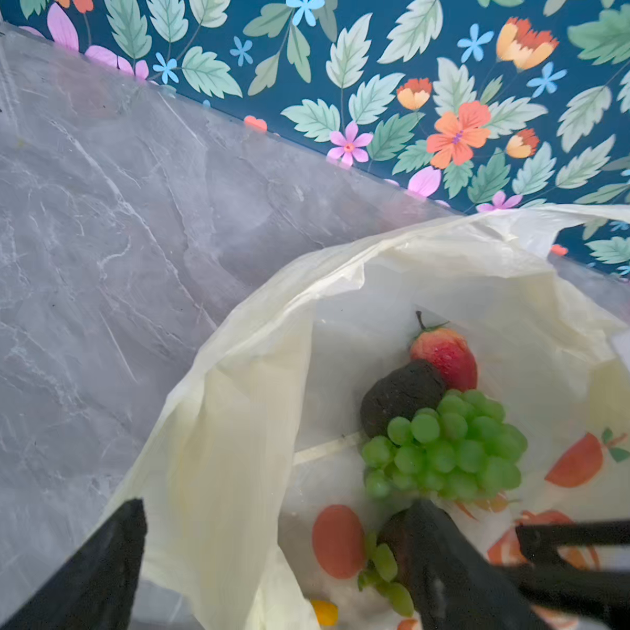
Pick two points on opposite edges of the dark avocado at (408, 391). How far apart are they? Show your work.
Actual span: about 7.7 cm
Edges: (361, 418), (440, 374)
Span in pixels = sqrt((440 - 361)^2 + (418 - 374)^2) = 90 px
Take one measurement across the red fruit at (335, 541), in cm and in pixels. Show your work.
Actual span: about 4.0 cm
Edges: (312, 544), (363, 539)
Span in pixels = sqrt((363 - 312)^2 + (544 - 539)^2) = 51 px
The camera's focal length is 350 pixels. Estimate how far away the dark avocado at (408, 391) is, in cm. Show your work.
Distance = focal length * actual span / span in pixels = 350 * 7.7 / 90 = 29.9 cm
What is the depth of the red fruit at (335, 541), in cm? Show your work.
Distance = focal length * actual span / span in pixels = 350 * 4.0 / 51 = 27.5 cm
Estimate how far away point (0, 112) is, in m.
0.353
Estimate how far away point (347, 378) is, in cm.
32.3
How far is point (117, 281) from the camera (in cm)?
30.4
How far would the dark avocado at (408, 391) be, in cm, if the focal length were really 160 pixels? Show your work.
Distance = focal length * actual span / span in pixels = 160 * 7.7 / 90 = 13.7 cm
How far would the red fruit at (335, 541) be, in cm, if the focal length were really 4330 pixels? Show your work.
Distance = focal length * actual span / span in pixels = 4330 * 4.0 / 51 = 339.6 cm
